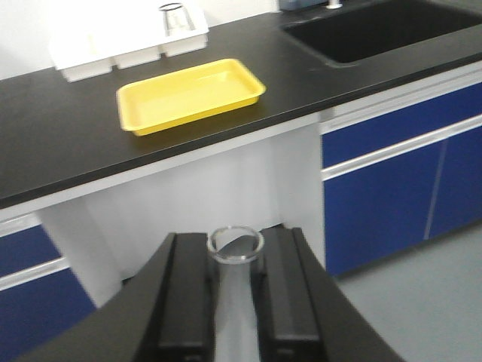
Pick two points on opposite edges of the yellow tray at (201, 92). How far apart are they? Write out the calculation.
Actual size: about 32.6 cm
Edges: (119, 114), (256, 78)
Size in pixels = sqrt((256 - 119)^2 + (114 - 78)^2) = 142 px
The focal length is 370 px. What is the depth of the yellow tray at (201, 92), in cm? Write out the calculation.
Distance from the camera = focal length * actual size / size in pixels = 370 * 32.6 / 142 = 84.9 cm
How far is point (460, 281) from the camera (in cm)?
120.3
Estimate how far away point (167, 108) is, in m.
0.90
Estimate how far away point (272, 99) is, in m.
0.85
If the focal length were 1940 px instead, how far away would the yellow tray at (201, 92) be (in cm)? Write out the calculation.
Distance from the camera = focal length * actual size / size in pixels = 1940 * 32.6 / 142 = 445.4 cm
